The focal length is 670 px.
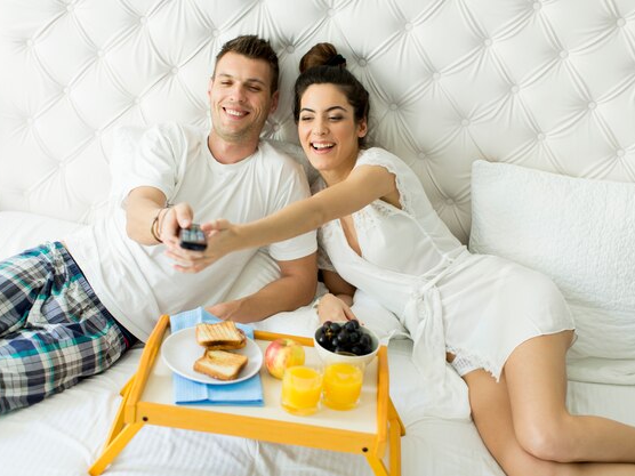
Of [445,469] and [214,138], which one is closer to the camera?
[445,469]

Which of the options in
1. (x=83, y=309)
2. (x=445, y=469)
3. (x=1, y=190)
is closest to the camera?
(x=445, y=469)

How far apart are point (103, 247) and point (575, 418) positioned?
1344 mm

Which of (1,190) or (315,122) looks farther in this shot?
(1,190)

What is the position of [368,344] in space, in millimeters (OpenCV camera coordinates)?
(111, 232, 1476)

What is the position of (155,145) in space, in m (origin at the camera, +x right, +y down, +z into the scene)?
(-0.48, -0.27, 1.99)

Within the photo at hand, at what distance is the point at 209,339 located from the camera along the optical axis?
1.47 metres

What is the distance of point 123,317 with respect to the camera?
187 cm

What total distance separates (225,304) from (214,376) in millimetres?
501

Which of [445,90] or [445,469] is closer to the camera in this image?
[445,469]

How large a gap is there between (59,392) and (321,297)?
77cm

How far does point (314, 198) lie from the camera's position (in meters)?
1.69

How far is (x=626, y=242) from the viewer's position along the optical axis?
196 cm

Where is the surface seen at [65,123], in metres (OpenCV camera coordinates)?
(-0.84, -0.38, 2.24)

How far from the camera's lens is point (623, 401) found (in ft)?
6.09

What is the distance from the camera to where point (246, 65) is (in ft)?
6.47

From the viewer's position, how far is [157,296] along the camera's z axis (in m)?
1.92

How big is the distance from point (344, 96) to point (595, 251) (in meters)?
0.85

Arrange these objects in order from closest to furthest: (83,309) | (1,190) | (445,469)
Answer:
1. (445,469)
2. (83,309)
3. (1,190)

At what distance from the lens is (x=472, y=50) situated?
202cm

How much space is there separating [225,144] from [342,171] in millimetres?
364

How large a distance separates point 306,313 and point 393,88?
2.43 ft

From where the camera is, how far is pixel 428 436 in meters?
1.64
